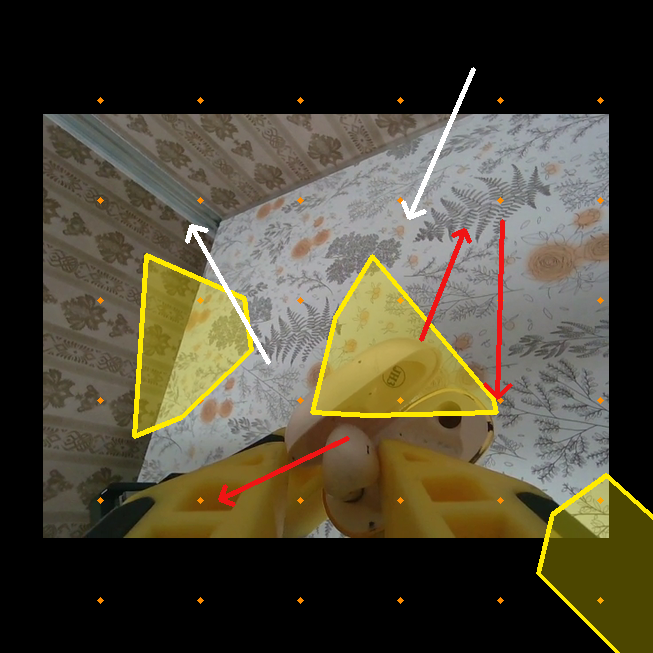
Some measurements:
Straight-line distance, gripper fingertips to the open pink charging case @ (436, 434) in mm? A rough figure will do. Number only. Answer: 31
